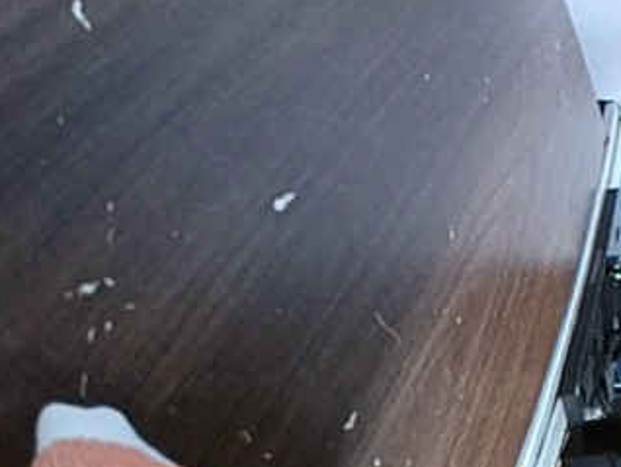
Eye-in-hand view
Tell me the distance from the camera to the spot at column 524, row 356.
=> 11.6 inches
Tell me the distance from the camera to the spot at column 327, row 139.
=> 7.3 inches
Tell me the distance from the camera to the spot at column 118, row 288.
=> 4.9 inches
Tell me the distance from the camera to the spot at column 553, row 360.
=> 13.0 inches
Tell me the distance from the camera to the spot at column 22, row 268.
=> 4.2 inches
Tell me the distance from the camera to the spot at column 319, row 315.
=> 6.8 inches
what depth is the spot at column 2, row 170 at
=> 4.2 inches
